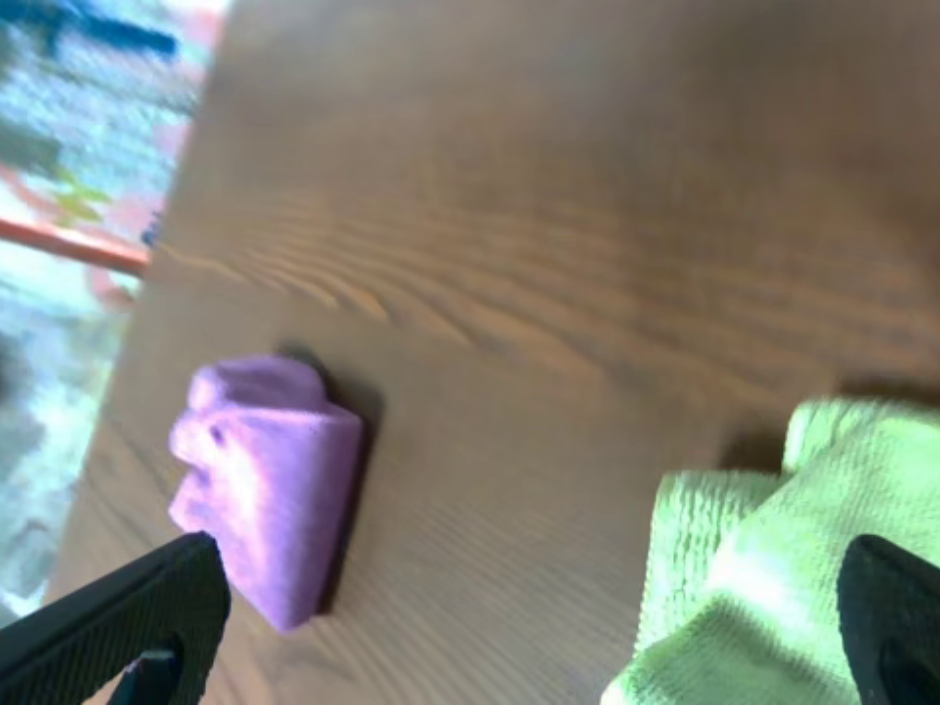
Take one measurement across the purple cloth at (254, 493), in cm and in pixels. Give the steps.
Actual span ≈ 13.8 cm
Edge pixels: (234, 585), (284, 359)
Span in pixels = √((284 - 234)² + (585 - 359)²) = 231 px
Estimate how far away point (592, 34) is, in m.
0.308
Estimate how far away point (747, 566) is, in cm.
16.6
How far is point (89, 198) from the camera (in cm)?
87.9
